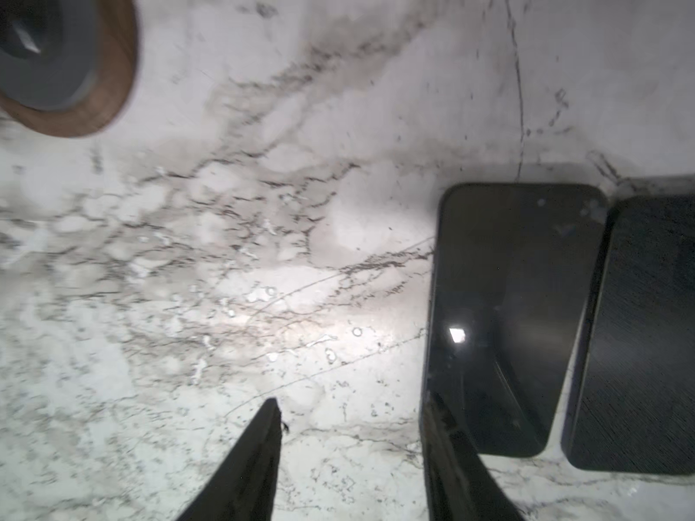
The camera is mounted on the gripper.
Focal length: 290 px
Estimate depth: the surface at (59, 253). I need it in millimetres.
about 170 mm
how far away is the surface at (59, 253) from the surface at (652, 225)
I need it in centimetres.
about 30.8 cm
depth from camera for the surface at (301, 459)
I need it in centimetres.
about 20.0 cm
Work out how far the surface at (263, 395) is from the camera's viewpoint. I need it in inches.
about 7.4 in
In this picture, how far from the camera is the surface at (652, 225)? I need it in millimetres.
about 130 mm
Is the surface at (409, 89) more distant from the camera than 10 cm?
yes
